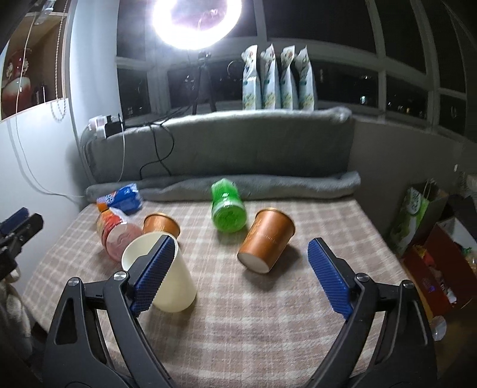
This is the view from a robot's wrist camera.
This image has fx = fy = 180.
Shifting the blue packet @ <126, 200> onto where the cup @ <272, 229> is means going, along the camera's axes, 33.4 cm right, 3.1 cm down and 14.0 cm back.
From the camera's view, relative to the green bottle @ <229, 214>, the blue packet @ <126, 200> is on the left.
